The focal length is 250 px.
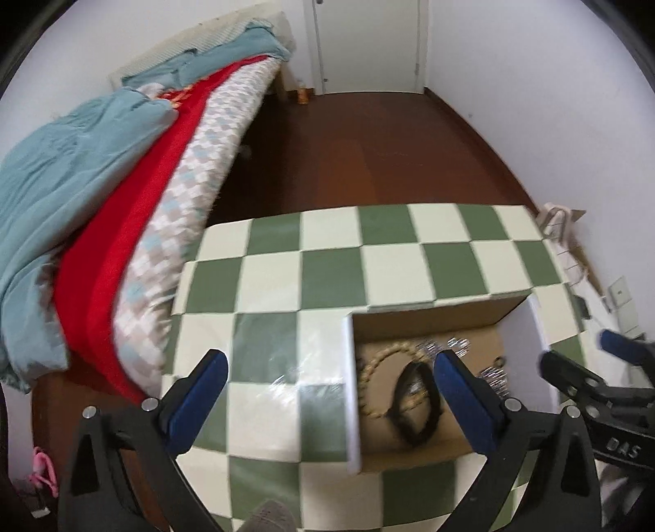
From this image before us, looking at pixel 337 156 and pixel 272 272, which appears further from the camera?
pixel 337 156

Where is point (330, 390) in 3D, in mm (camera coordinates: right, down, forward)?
(1, 109, 227)

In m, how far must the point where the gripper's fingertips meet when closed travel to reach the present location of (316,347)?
0.126

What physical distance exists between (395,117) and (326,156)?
2.247 ft

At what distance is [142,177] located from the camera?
1.288 ft

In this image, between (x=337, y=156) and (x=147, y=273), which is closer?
(x=147, y=273)

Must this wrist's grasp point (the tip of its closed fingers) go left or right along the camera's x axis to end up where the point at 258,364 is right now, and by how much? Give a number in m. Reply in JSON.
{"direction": "left", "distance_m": 0.075}

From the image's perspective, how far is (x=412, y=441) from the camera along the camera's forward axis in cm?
16.8

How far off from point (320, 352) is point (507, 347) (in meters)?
0.204

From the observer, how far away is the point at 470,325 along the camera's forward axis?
23.3cm

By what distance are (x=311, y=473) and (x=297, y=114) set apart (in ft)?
6.202

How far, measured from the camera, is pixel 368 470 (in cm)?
13.1

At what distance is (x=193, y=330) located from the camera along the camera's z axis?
0.268m

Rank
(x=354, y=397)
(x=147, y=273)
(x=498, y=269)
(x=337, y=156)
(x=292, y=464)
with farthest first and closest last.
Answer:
(x=337, y=156) > (x=147, y=273) > (x=498, y=269) > (x=292, y=464) > (x=354, y=397)

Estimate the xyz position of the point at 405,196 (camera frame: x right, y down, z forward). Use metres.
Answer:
(0.319, -0.344, 0.983)

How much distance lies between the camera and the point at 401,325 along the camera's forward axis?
0.699 feet

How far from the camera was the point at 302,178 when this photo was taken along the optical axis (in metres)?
1.087

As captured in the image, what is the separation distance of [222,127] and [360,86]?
170.7 cm

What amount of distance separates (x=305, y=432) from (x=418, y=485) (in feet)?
0.412

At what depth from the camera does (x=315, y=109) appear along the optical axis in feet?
5.013

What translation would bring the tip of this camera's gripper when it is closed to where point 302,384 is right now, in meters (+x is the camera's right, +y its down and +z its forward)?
(-0.027, 0.071, 0.101)

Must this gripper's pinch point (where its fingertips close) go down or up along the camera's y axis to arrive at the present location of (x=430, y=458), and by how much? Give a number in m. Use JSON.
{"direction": "down", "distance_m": 0.099}

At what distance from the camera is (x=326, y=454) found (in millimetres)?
194

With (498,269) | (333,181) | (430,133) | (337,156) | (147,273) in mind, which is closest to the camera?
(498,269)

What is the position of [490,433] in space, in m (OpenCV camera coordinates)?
(0.052, 0.050, 0.057)

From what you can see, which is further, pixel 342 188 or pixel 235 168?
pixel 235 168

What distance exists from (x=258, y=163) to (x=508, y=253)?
1234 millimetres
